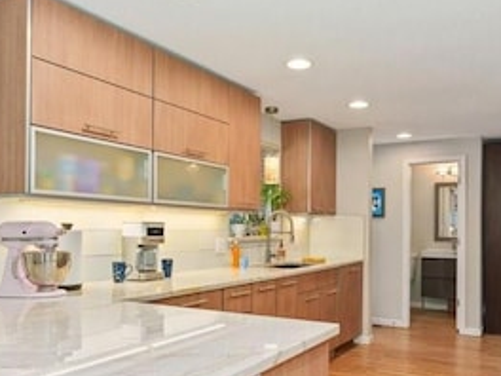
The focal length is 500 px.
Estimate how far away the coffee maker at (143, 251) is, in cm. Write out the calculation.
Edge pixels: (143, 221), (143, 280)
Real size ≈ 36.0 cm
Size in the image = 280 − 221 = 59 px
Distance from the camera = focal length × real size / size in the image = 500 × 36.0 / 59 = 305.1 cm
